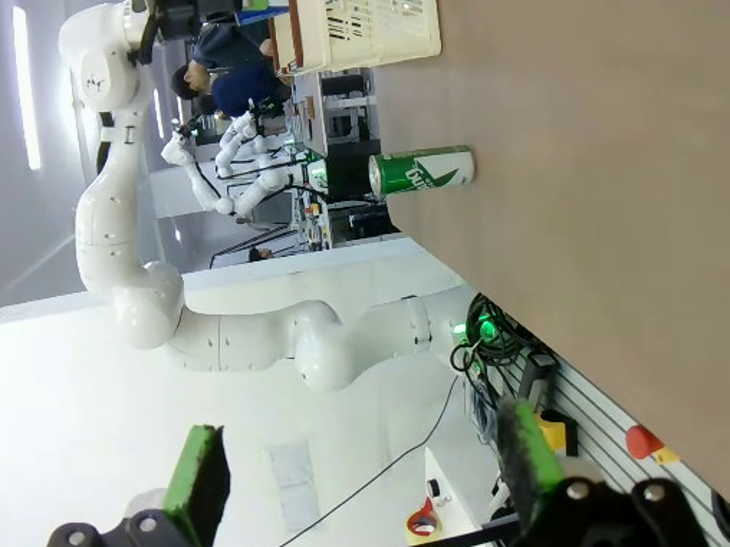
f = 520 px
* **depth of the spot at pixel [450, 342]:** 0.99 meters.
* **the spot at pixel [552, 30] depth:** 0.43 meters.
* **dist the spot at pixel [450, 342] to the spot at pixel [336, 441]:** 1.40 meters.
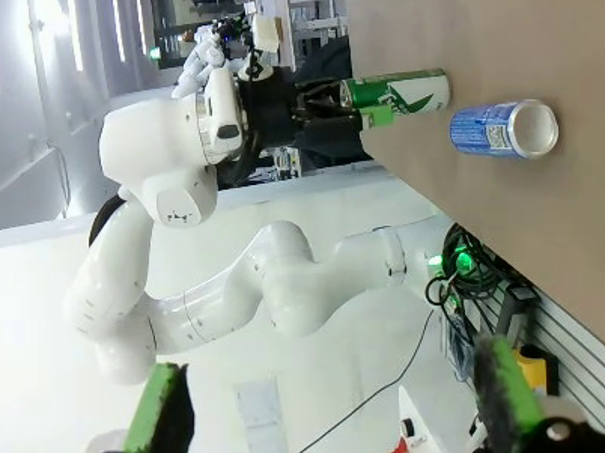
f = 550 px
* **depth of the spot at pixel [187, 259]:** 1.89 meters.
* **the spot at pixel [51, 32] depth:** 3.80 meters.
* **dist the spot at pixel [404, 228] to the spot at pixel [30, 97]:** 3.35 meters.
